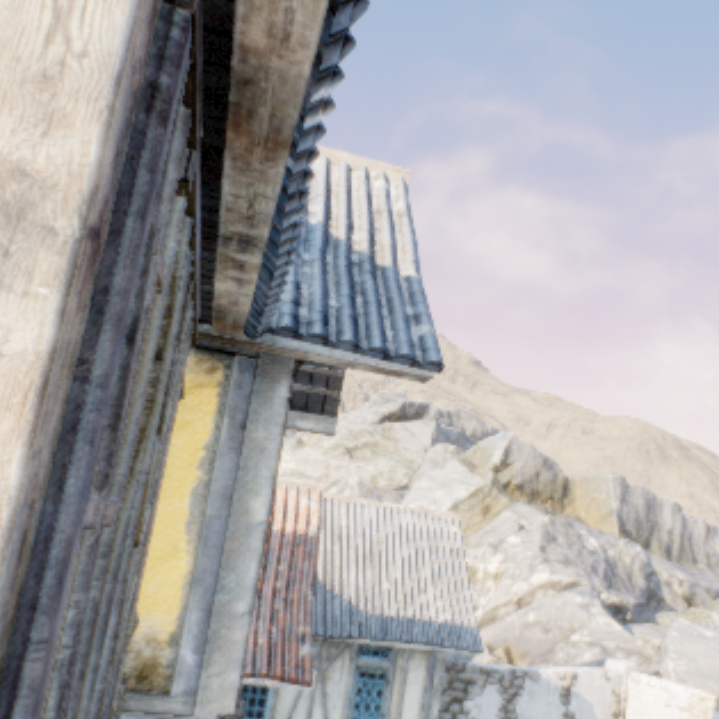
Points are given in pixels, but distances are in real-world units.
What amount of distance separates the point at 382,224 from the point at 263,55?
5.77 meters

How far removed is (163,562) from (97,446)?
4271mm

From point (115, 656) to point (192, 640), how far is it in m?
1.88

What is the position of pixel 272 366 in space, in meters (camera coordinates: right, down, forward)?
(-0.74, 0.07, 6.43)

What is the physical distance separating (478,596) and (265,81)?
29.0 metres

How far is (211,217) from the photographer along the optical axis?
151 inches

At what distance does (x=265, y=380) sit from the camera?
21.0 ft

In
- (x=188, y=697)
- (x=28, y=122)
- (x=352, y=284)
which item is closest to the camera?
(x=28, y=122)

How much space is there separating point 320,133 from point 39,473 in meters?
1.78

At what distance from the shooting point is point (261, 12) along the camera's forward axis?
215 centimetres

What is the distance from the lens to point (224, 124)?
2918 millimetres

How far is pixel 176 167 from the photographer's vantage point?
100 inches

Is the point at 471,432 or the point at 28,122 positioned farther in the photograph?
the point at 471,432

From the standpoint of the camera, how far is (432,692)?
15.9 meters

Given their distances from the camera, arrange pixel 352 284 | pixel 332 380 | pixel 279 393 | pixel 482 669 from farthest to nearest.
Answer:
1. pixel 482 669
2. pixel 332 380
3. pixel 352 284
4. pixel 279 393

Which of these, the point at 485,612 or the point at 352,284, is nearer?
the point at 352,284

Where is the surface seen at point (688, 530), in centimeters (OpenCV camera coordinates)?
(1964, 1025, 4202)

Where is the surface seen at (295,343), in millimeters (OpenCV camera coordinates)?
(-509, -118, 6077)

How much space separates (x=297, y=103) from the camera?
101 inches

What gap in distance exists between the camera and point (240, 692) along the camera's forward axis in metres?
6.10

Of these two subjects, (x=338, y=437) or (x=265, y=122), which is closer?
(x=265, y=122)

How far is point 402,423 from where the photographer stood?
51690 millimetres

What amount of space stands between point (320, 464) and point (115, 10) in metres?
47.2
